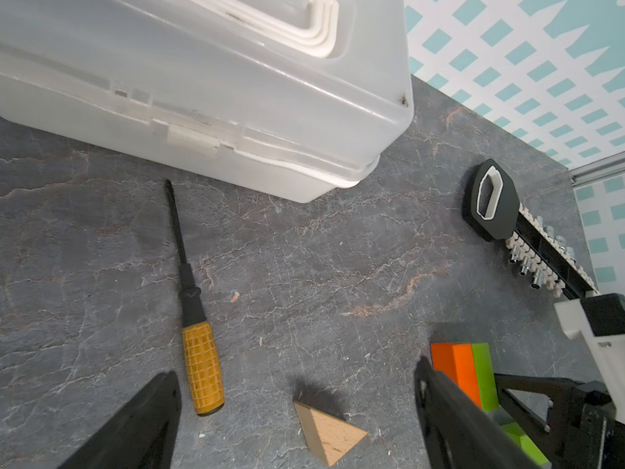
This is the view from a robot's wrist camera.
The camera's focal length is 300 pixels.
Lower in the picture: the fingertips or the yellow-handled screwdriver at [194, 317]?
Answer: the fingertips
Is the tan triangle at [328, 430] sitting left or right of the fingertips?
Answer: right
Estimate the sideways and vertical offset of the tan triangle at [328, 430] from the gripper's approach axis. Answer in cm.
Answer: 2.6 right, 13.7 down
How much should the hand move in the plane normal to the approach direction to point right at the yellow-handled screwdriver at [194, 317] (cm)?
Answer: 7.1 left, 6.1 down
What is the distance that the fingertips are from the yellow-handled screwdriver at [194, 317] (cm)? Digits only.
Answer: 13.5
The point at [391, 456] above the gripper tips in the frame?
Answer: no
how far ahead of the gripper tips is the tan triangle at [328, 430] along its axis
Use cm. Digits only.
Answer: 6.9
